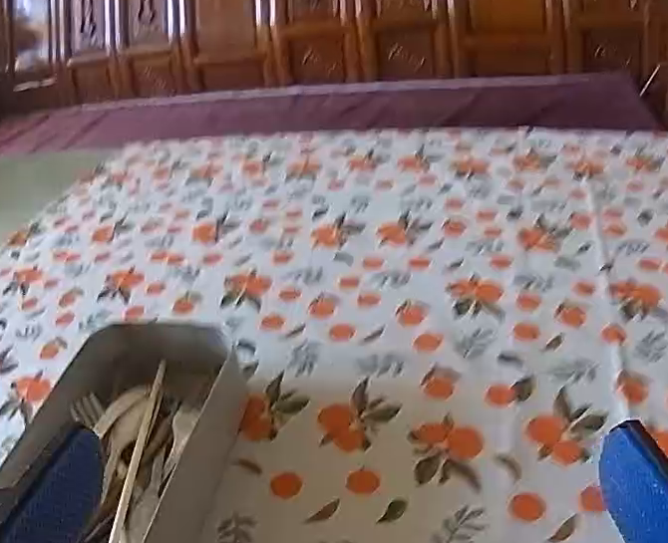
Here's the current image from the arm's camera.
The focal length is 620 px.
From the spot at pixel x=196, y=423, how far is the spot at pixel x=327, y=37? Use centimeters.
126.3 cm
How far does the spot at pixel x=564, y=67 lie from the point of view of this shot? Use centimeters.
128.4 cm
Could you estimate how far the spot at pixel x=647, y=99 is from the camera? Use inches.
43.9 in
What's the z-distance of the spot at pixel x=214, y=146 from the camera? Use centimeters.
88.3 cm
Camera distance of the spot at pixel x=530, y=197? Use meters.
0.630 m
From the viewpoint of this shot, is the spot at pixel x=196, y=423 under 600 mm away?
Yes
